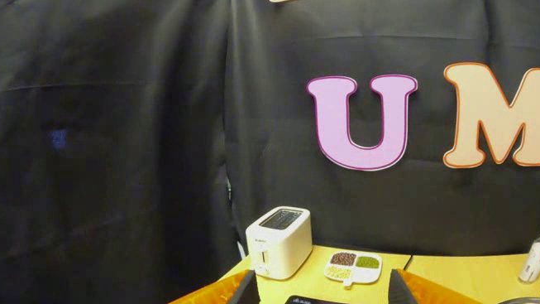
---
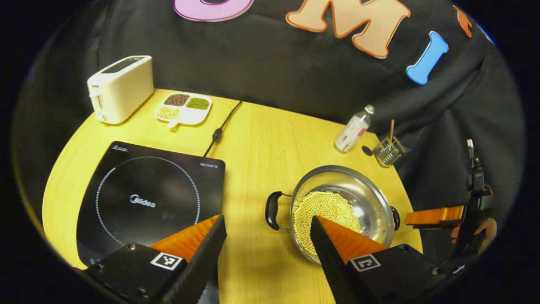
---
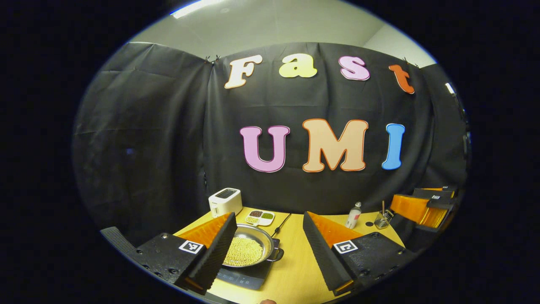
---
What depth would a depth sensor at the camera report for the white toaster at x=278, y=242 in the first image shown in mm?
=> It's roughly 608 mm from the lens.
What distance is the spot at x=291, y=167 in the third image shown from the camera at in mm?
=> It's about 713 mm away.
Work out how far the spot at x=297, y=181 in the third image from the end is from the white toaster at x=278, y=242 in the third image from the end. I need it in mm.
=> Just about 273 mm.
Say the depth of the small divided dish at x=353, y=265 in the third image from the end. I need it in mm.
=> Its depth is about 635 mm.
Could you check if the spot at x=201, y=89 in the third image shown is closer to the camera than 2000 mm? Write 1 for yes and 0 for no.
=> 1
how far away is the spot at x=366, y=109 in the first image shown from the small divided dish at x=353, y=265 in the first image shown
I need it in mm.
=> ~488 mm
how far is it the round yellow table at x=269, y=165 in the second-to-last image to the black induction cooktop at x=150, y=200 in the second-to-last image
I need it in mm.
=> 271 mm
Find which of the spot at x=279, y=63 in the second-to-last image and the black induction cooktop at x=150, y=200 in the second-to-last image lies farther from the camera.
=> The farther one is the spot at x=279, y=63 in the second-to-last image.
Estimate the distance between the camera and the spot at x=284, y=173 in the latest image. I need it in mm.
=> 731 mm, roughly.
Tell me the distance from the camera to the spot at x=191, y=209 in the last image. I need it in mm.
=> Roughly 820 mm from the viewpoint.
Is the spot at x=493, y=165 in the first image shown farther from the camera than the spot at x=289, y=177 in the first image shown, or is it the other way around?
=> The spot at x=289, y=177 in the first image shown is more distant.
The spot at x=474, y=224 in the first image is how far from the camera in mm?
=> 543 mm, roughly.
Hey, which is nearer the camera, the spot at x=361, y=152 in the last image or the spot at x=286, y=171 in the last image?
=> It looks like the spot at x=361, y=152 in the last image is nearer.
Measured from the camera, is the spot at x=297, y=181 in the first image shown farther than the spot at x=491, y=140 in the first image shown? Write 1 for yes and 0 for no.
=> 1
